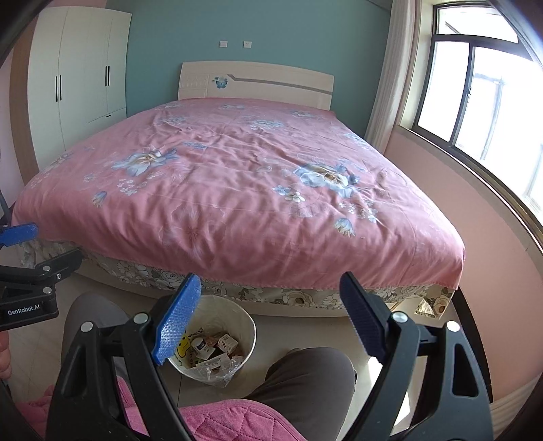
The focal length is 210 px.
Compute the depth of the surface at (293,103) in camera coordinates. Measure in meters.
approximately 2.113 m
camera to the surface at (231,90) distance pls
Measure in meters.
approximately 2.006 m
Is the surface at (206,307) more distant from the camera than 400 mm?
yes
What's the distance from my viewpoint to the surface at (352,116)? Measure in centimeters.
approximately 217.6 cm
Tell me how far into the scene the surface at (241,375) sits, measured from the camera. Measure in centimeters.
approximately 59.8 cm
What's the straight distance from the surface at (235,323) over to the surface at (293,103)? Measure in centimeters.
approximately 229.9 cm
